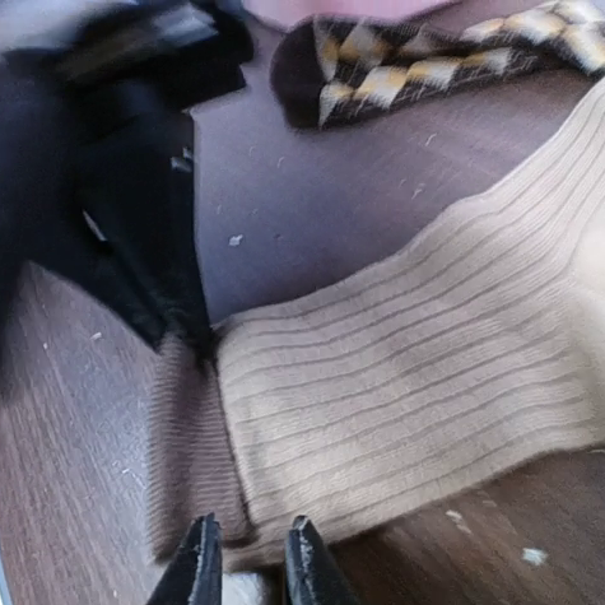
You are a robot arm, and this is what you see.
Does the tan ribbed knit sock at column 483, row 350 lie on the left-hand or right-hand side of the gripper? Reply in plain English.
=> The side of the gripper that the tan ribbed knit sock at column 483, row 350 is on is the right.
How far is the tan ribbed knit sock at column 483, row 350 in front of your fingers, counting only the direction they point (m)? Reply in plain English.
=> The fingertips would come level with the tan ribbed knit sock at column 483, row 350 after a forward move of 0.032 metres.
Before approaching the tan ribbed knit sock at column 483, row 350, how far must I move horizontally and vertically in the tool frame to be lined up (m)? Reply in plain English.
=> Aligning the claw with the tan ribbed knit sock at column 483, row 350 in the gripper's own frame takes 0.065 metres right and 0.031 metres up.
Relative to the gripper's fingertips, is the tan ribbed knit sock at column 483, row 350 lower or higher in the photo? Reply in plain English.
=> In the photo, the tan ribbed knit sock at column 483, row 350 appears higher than the gripper's fingertips.
